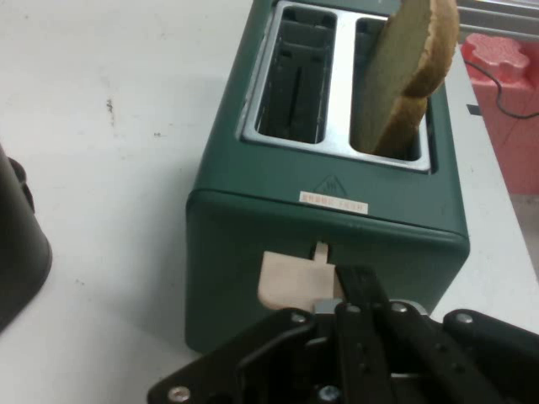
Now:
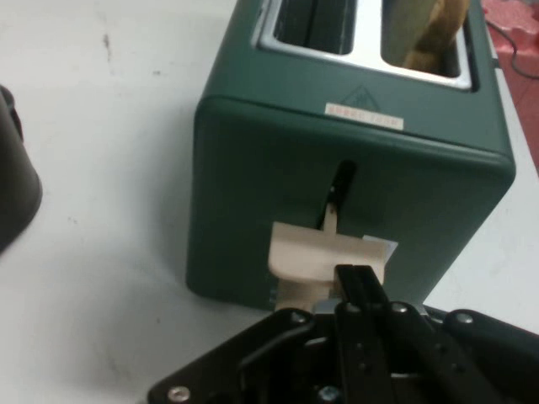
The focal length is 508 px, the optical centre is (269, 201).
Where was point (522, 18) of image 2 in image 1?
[509, 52]
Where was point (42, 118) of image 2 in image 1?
[51, 183]
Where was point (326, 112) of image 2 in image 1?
[300, 200]
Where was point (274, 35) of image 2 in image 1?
[255, 127]
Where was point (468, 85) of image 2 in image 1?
[428, 166]
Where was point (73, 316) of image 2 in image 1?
[82, 375]
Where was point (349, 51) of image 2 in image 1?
[322, 139]
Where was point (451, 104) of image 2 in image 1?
[412, 187]
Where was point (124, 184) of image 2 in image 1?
[127, 245]
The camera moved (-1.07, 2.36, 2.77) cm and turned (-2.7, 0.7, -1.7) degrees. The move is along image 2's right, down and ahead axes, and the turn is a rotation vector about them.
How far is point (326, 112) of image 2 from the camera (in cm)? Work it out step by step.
In image 1: (300, 200)
Lens distortion: small
With the camera's turn undone = (300, 200) rotated by (2.7, -0.7, 1.7) degrees = (294, 177)
Disparity in y = 177 - 112 = 65 px
Pixels from centre = 177 - 201 = -24 px
Depth = (focal length × move down - pixels from centre × move ahead) / disparity = (508 × 2.36 - (-24) × 2.77) / 65 = (1198.88 - (-66.48)) / 65 = 1265.36 / 65 = 19.5 cm
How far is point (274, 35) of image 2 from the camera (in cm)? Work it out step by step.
In image 1: (255, 127)
Lens distortion: small
With the camera's turn undone = (255, 127) rotated by (2.7, -0.7, 1.7) degrees = (251, 102)
Disparity in y = 102 - 35 = 67 px
Pixels from centre = 102 - 201 = -99 px
Depth = (focal length × move down - pixels from centre × move ahead) / disparity = (508 × 2.36 - (-99) × 2.77) / 67 = (1198.88 - (-274.23)) / 67 = 1473.11 / 67 = 22.0 cm
